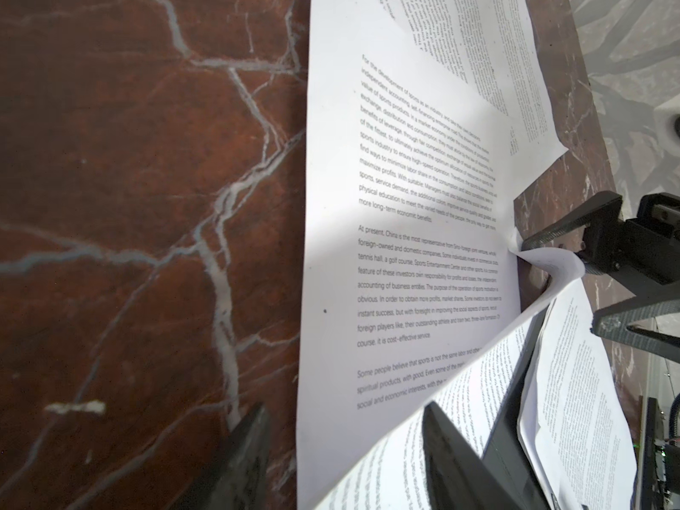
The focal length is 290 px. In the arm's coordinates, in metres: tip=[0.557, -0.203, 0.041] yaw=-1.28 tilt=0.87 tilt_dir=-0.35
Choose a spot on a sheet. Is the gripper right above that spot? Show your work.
Sheet: at (476, 36)
Going straight down, the gripper lands at: (307, 400)
Offset right in the picture ~ 0.149 m
Offset up in the picture ~ 0.244 m
Picture right, in the arm's axes = (cos(yaw), sin(yaw)) = (cos(-1.28), sin(-1.28)) = (0.287, -0.958)
Picture up, in the arm's axes = (-sin(yaw), cos(yaw)) = (0.958, 0.287)
Move = offset right * picture right + offset up * picture up = 0.149 * (0.287, -0.958) + 0.244 * (0.958, 0.287) = (0.277, -0.073) m
Target = tip + move = (0.557, -0.203) + (0.277, -0.073) = (0.834, -0.276) m
Length of the move = sqrt(0.277**2 + (-0.073)**2) = 0.286 m
Lined up (within 0.02 m)? 0.286 >= 0.02, so no
